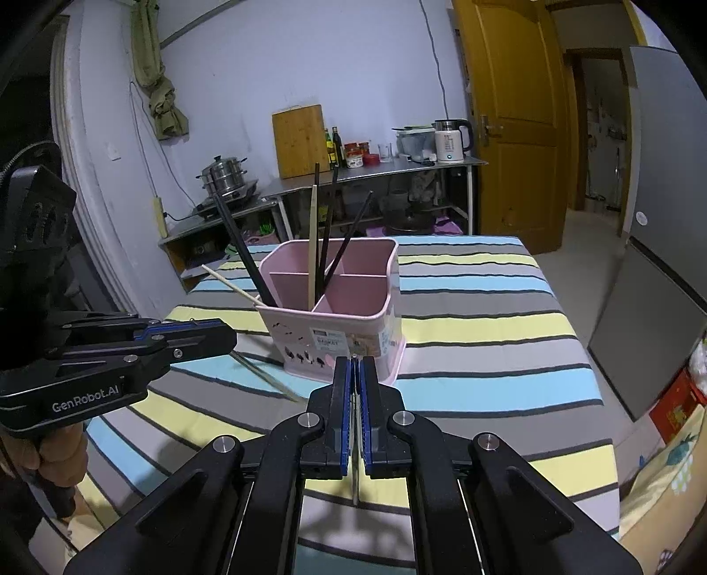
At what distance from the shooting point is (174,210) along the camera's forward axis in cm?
137.8

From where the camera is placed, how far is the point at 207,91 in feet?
3.857

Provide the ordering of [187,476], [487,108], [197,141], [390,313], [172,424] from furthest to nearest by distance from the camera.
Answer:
[197,141] > [487,108] > [172,424] > [390,313] > [187,476]

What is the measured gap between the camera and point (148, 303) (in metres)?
1.146

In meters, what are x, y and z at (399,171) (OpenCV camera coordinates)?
(0.228, -0.603, 1.202)

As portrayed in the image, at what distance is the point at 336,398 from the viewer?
0.088 meters

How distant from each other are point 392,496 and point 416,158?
1.577 meters

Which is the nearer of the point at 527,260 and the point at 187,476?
the point at 187,476

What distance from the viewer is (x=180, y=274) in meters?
1.389

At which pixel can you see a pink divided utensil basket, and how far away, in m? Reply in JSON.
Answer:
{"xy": [340, 336], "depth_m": 0.258}

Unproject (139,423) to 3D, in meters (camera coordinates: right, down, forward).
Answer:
(-0.317, 0.189, 0.280)

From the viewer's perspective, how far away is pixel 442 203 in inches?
63.27

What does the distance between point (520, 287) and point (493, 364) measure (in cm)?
16.7

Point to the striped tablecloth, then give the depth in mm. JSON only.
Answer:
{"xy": [486, 310], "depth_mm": 353}

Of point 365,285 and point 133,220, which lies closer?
point 365,285

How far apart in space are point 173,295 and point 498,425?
1634mm

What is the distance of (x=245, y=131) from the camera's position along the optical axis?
4.541 ft

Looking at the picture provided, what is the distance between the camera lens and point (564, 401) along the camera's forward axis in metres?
0.207

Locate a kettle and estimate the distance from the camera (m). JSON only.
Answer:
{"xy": [451, 142], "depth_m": 1.132}

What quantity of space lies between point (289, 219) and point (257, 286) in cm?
117.2
